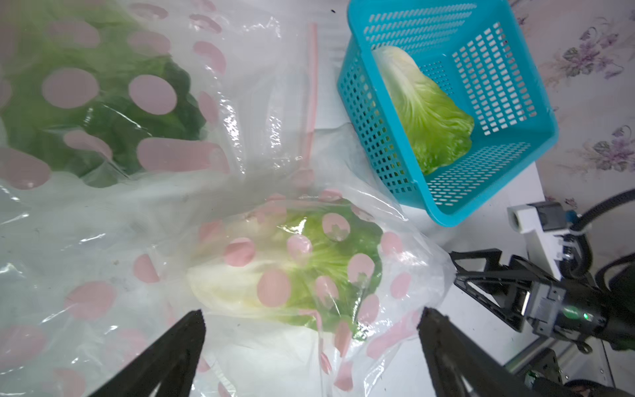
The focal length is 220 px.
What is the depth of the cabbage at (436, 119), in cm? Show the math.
True size ≈ 14.4 cm
Edge pixels: (410, 57), (454, 161)
Size in pixels = √((454 - 410)² + (161 - 57)²) = 113 px
Distance from the camera = focal length · true size / size in pixels = 220 · 14.4 / 113 = 28.0 cm
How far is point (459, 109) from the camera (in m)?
0.287
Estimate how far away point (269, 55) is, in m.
0.306
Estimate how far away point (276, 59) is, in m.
0.309
